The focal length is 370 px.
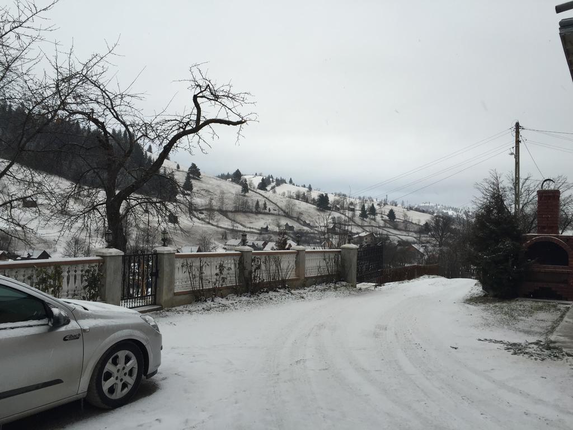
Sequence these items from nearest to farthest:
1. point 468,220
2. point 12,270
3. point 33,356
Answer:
1. point 33,356
2. point 12,270
3. point 468,220

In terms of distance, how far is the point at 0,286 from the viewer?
319cm

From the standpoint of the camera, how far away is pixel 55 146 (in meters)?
10.9

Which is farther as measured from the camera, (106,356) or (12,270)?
(12,270)

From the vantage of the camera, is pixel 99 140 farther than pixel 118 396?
Yes

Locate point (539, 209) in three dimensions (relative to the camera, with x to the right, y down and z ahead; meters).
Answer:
(8.37, -0.18, 12.30)

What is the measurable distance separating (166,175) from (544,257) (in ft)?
45.9

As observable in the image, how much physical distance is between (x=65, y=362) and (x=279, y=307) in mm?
7486

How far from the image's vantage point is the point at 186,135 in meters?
14.0

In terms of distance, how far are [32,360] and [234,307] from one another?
7044mm

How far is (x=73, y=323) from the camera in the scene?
11.5 ft

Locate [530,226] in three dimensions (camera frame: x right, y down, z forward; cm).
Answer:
(1776, 84, 2705)

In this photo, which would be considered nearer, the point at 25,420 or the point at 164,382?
the point at 25,420

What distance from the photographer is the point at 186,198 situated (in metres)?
15.3

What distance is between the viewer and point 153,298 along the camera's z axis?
920 cm

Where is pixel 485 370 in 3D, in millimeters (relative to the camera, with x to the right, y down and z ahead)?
(2828, 2209, 5262)

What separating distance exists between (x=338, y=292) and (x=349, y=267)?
1.94m

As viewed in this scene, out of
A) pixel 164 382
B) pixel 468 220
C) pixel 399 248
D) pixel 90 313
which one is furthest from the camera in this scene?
pixel 399 248

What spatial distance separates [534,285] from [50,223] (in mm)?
15745

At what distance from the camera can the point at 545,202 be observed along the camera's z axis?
1223 centimetres

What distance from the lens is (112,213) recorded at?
13.9m

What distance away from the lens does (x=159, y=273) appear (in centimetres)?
921

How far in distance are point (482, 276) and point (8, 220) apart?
13.9 metres
